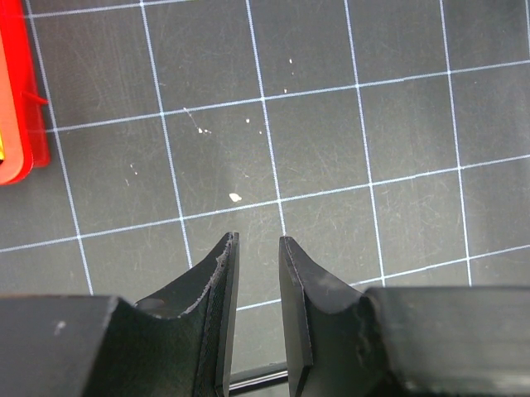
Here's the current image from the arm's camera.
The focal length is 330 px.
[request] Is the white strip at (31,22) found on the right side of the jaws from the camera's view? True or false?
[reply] False
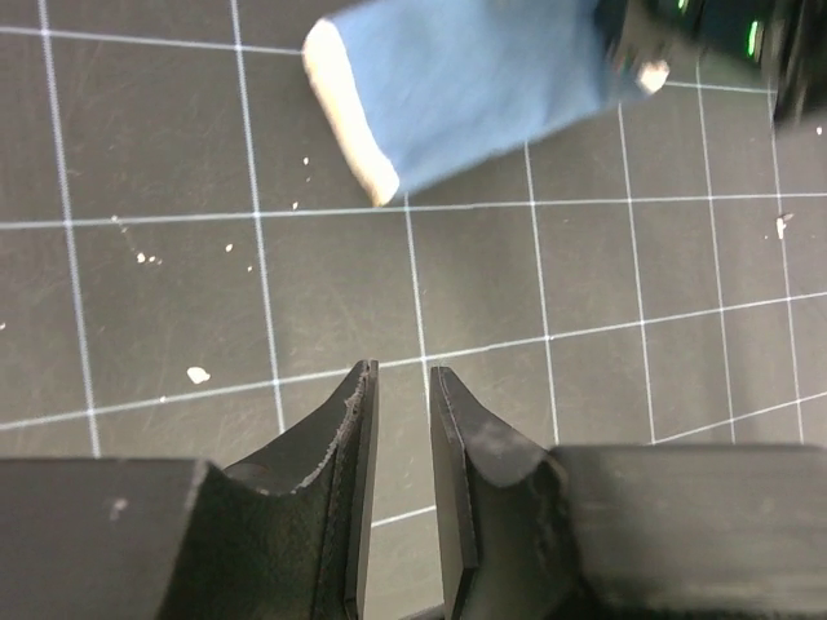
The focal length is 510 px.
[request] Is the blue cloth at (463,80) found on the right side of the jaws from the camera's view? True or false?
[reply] True
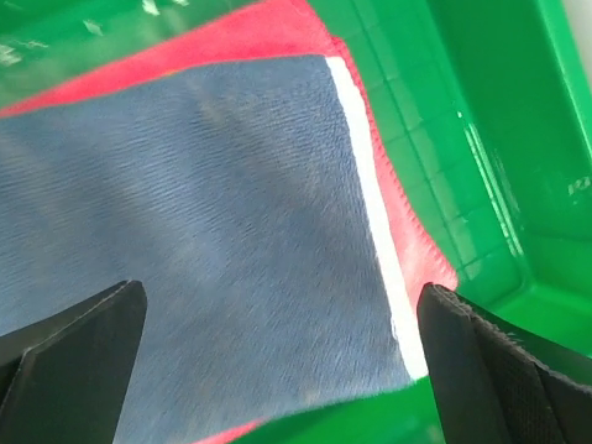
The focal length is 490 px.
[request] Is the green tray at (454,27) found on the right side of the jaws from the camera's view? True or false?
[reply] True
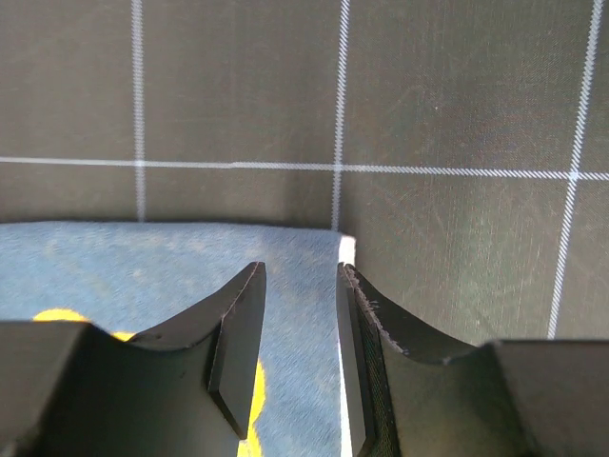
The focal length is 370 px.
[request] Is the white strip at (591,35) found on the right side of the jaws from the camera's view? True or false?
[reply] True
